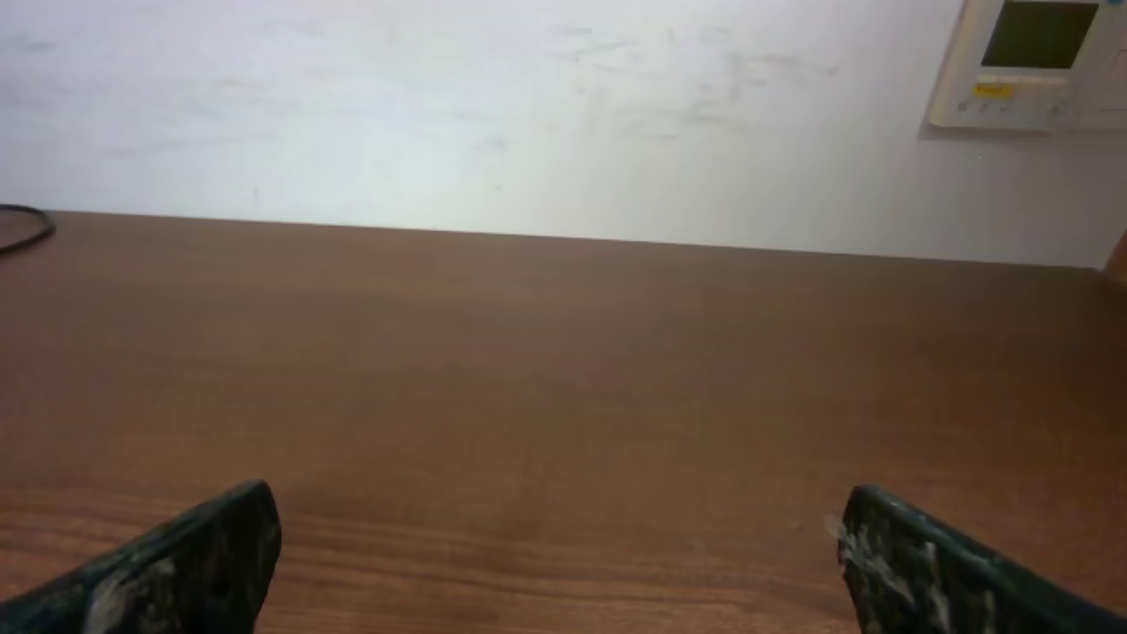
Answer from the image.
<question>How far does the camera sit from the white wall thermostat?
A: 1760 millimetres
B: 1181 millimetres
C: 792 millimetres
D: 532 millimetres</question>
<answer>D</answer>
